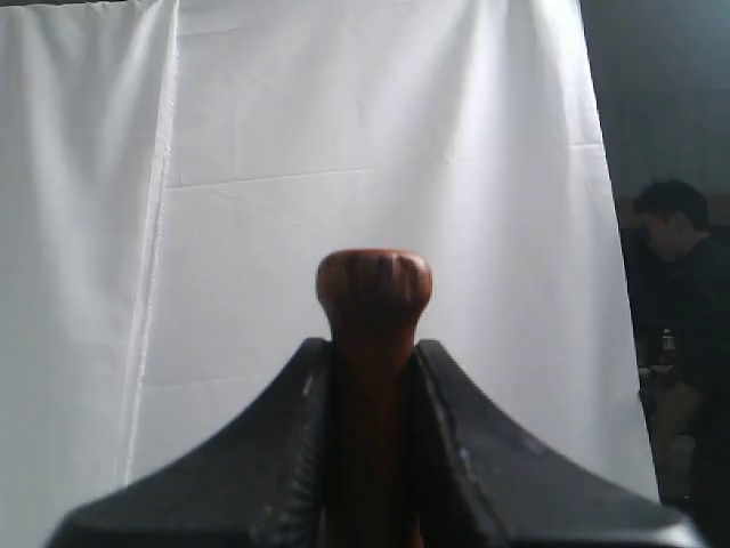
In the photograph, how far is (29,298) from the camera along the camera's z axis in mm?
692

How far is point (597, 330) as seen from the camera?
0.675 metres

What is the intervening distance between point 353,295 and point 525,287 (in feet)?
2.037

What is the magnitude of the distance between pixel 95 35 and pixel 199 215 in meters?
0.280

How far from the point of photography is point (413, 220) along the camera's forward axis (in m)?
0.716

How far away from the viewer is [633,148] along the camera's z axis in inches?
114.69

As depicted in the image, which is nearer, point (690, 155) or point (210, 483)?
point (210, 483)

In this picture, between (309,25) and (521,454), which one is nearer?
(521,454)

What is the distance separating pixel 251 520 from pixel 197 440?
0.689 meters

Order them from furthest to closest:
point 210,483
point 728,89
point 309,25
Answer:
point 728,89
point 309,25
point 210,483

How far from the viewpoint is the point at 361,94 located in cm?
75.1

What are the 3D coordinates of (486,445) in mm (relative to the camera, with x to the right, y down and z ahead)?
(16, 25, 74)

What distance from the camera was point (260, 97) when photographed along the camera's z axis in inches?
29.67

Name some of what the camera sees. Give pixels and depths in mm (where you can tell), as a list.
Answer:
- person [684,297]
- pestle [373,287]: 105 mm
- white curtain [343,137]: 740 mm

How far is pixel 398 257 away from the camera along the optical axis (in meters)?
0.106

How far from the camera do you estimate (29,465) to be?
0.671m

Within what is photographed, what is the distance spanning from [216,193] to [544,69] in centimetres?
45.7

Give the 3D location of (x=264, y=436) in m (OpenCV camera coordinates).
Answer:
(-0.014, 0.025, 0.077)
